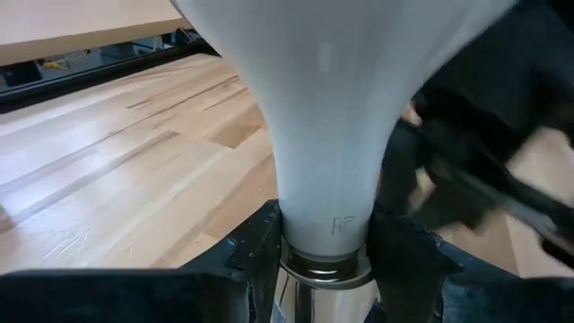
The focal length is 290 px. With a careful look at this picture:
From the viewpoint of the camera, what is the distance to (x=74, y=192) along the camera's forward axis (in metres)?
0.226

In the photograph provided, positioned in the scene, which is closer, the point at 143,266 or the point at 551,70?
the point at 551,70

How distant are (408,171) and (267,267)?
111 mm

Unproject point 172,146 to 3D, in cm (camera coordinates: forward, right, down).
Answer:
(29.0, -11.7, -1.8)

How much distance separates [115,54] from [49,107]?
167 mm

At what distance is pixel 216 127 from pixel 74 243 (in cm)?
17.5

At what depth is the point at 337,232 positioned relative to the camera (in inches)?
3.32

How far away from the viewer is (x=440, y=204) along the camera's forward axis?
151 millimetres

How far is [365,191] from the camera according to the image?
3.12 inches

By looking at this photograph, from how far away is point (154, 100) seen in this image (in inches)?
14.58

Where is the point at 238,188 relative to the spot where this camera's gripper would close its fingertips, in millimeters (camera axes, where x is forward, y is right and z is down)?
(137, -54, 2)

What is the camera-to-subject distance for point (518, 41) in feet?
0.354

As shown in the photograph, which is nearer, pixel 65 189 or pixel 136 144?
pixel 65 189

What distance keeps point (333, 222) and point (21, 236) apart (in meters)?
0.220

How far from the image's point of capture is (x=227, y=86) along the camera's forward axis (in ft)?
1.372

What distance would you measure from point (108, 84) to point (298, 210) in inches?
16.66

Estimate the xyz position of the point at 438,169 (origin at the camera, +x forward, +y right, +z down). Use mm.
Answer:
(149, 76, 2)

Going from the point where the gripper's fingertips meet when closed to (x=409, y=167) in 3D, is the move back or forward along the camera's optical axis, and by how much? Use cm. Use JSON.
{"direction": "forward", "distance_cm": 4.9}

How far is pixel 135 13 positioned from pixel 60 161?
43.3 cm

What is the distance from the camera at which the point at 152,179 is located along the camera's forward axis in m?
0.247

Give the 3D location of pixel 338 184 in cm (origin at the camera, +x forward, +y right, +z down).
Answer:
(7.4, 1.3, 0.5)

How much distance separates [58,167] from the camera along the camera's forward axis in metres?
0.249

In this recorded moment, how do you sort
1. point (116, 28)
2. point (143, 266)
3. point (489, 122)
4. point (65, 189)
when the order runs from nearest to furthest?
point (489, 122) < point (143, 266) < point (65, 189) < point (116, 28)

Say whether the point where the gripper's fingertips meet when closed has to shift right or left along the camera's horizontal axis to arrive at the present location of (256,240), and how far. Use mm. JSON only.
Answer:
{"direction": "left", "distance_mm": 18}

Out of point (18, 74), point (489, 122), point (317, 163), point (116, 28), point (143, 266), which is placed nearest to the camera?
point (317, 163)

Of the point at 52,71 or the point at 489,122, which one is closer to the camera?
the point at 489,122

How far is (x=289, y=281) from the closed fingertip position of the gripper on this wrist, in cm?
2.6
